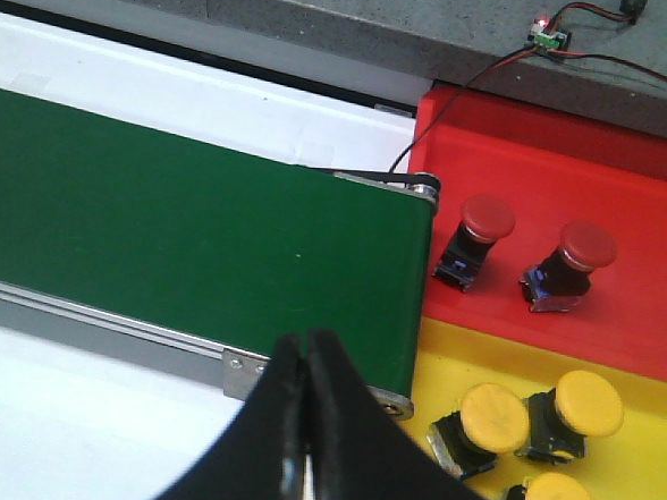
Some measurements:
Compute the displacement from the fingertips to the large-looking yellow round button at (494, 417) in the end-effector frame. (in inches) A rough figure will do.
About 4 in to the right, 5 in down and 6 in forward.

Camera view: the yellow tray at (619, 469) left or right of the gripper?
For the yellow tray at (619, 469), it's right.

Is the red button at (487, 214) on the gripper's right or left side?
Right.

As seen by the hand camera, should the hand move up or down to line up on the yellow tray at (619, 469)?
Down, toward the yellow tray at (619, 469).

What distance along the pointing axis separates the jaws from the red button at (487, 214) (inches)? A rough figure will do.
I'd say 11 in.

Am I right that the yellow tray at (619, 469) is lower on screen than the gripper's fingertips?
Yes.

